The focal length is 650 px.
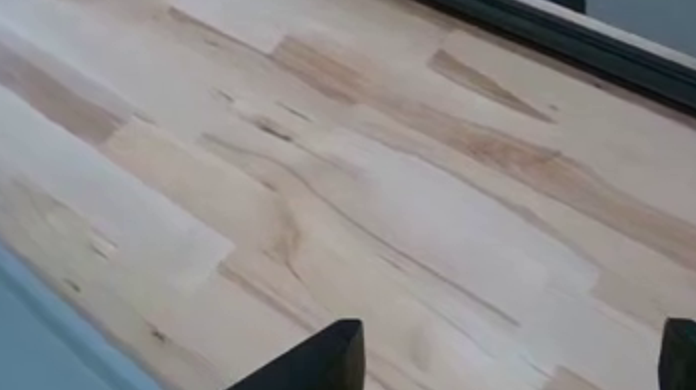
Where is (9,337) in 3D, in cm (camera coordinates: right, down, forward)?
(-21.4, 9.2, 44.6)

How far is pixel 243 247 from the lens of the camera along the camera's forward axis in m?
0.434

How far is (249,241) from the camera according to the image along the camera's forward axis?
435mm

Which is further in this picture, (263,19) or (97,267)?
(263,19)

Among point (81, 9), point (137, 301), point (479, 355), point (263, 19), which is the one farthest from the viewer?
point (81, 9)

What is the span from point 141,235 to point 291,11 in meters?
0.210

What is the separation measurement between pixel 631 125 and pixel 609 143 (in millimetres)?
20

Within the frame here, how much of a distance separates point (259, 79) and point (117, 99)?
0.374ft

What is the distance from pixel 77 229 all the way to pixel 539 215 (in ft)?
1.038

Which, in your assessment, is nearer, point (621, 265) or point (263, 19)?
point (621, 265)

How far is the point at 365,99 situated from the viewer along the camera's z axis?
1.541 feet

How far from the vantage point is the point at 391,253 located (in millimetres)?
401

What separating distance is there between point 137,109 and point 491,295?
1.022ft

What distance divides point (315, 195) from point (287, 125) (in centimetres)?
6.6

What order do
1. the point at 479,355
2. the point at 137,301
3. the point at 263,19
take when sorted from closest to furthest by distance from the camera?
the point at 479,355 → the point at 137,301 → the point at 263,19

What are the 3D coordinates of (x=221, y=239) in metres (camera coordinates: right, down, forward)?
(-0.081, 0.030, 0.443)

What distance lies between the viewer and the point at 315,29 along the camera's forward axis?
51.8cm

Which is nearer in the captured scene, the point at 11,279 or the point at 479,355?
the point at 479,355

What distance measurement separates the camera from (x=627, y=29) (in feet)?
4.813

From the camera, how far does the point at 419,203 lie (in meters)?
0.414

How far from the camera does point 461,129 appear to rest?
0.434 metres

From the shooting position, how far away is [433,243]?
1.300 feet

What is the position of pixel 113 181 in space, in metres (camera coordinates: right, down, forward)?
(-0.164, -0.009, 0.494)
